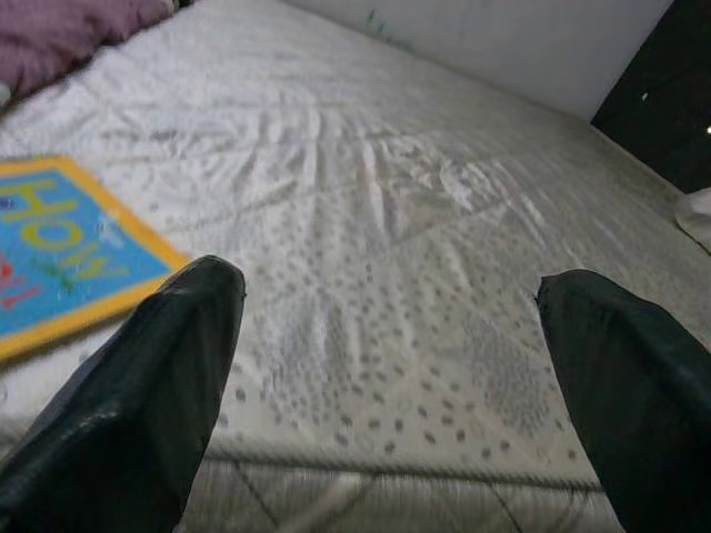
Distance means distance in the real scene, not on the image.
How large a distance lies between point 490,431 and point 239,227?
24.1 centimetres

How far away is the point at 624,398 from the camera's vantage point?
0.234 feet

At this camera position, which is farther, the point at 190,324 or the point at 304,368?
the point at 304,368

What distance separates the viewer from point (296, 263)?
0.356 metres

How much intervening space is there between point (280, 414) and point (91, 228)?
0.184 meters

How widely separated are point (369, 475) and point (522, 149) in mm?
859

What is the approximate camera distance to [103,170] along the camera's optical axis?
365mm

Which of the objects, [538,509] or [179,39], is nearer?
[538,509]

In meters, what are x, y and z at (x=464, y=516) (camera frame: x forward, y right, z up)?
(0.251, 0.060, -0.142)

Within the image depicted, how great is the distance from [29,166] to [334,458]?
303 millimetres

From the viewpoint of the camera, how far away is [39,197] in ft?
1.011

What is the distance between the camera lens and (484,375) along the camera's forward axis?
0.328 metres

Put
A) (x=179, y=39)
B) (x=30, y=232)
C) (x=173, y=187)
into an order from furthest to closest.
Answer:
(x=179, y=39), (x=173, y=187), (x=30, y=232)

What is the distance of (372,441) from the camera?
25.2cm

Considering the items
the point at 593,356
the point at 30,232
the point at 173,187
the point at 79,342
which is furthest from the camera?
the point at 173,187

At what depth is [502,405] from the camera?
311mm

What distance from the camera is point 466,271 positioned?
0.441 metres

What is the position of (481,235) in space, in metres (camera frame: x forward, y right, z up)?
(0.522, 0.144, 0.030)

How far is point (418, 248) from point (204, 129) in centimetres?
26.2

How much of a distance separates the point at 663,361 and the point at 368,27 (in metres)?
1.476

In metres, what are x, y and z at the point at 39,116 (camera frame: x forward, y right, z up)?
(0.391, -0.276, 0.127)

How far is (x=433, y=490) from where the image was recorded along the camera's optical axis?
24.6cm
